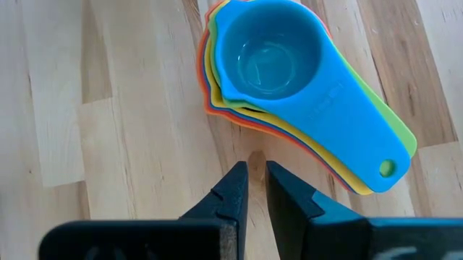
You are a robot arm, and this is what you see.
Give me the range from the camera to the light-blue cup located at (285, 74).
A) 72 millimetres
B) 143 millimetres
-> B
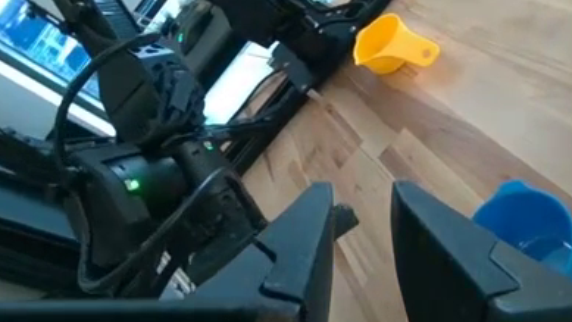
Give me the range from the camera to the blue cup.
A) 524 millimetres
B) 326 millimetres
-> B
